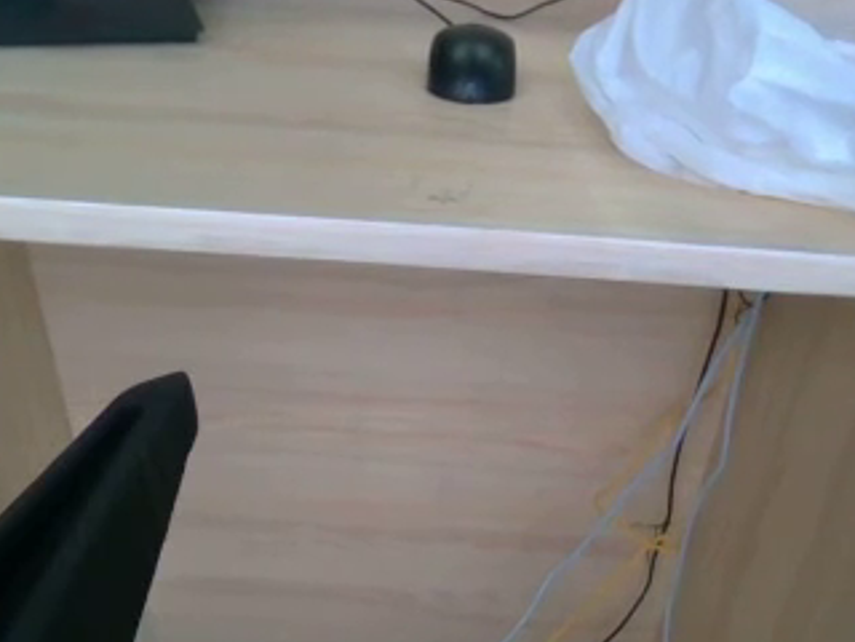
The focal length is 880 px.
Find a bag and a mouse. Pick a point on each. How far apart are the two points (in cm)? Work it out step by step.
Bag: at (749, 81), depth ≈ 33.1 cm
Mouse: at (468, 76), depth ≈ 49.0 cm
Difference in the image plane ≈ 12.6 cm
Depth difference = 49.0 − 33.1 = 15.9 cm
Straight-line distance = √(difference in the image plane² + depth difference²) = √(12.6² + 15.9²) = 20.3 cm
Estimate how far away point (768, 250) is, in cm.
36.7
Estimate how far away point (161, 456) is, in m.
0.119
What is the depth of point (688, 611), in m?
1.049
